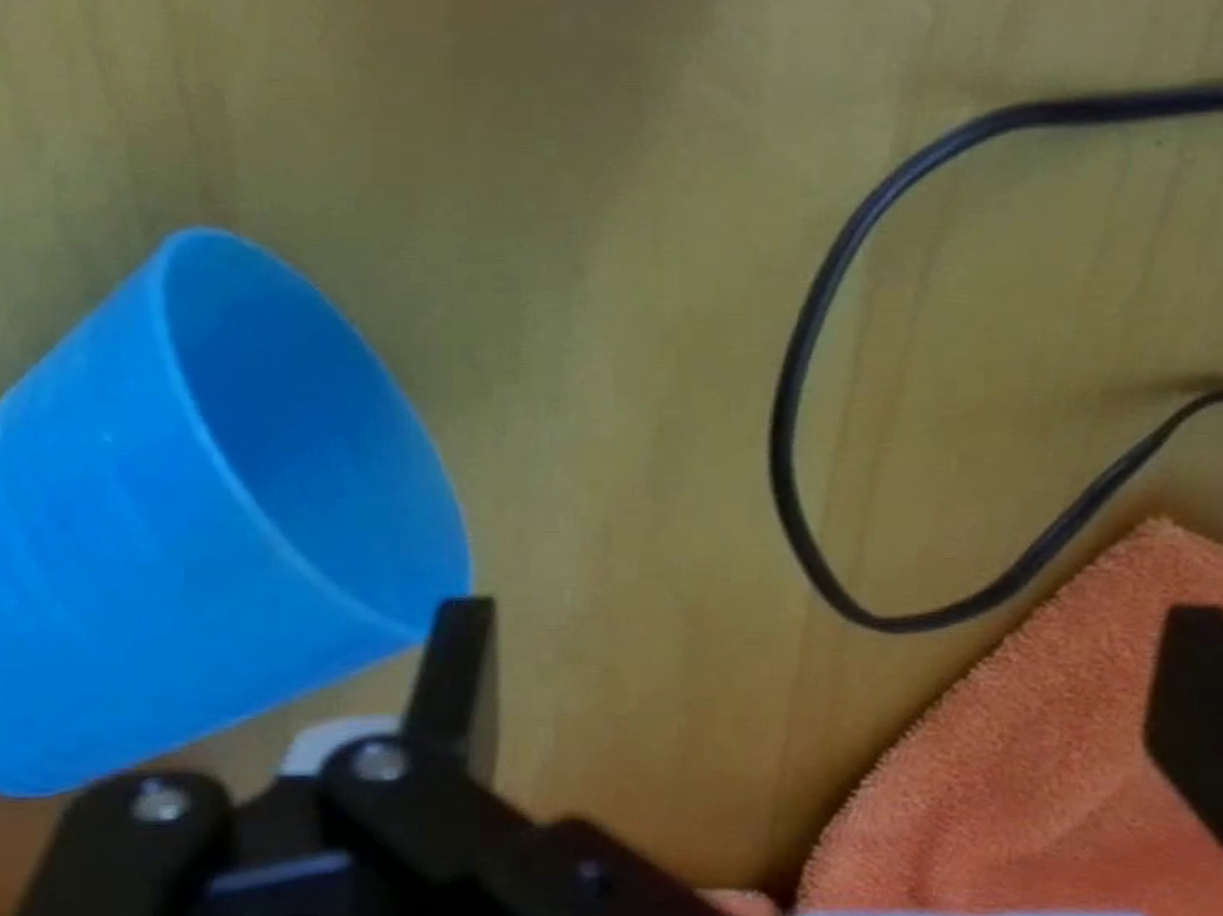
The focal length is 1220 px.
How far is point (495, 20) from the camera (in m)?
0.210
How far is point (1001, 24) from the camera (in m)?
0.229
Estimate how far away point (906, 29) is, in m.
0.226
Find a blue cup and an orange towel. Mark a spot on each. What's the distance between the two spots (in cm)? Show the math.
Blue cup: at (176, 543), depth ≈ 16.9 cm
Orange towel: at (1018, 812), depth ≈ 30.7 cm
Difference across the image ≈ 17.9 cm
Depth difference = 30.7 - 16.9 = 13.8 cm
Straight-line distance = √(difference across the image² + depth difference²) = √(17.9² + 13.8²) = 22.6 cm
